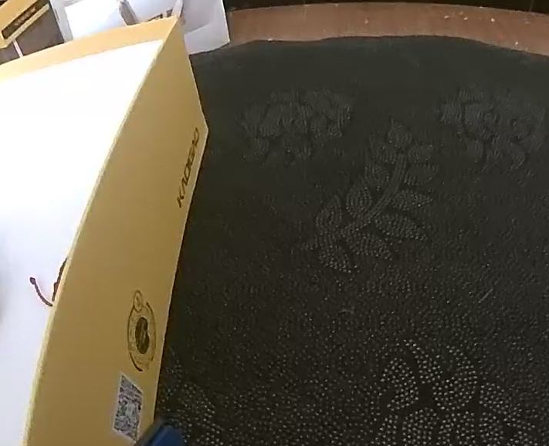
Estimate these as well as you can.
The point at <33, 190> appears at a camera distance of 0.380 m.
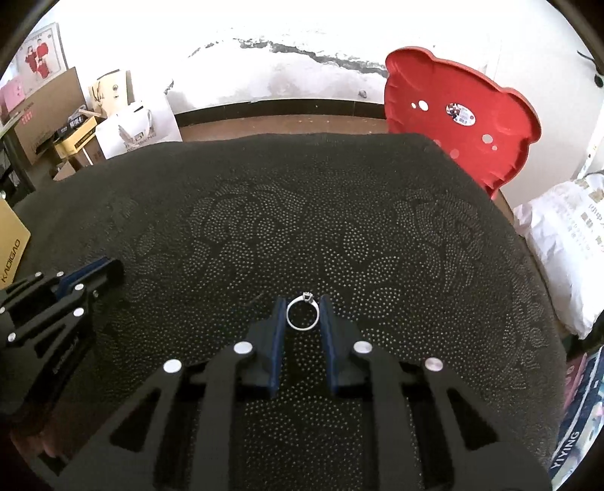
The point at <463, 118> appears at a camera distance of 0.297 m.
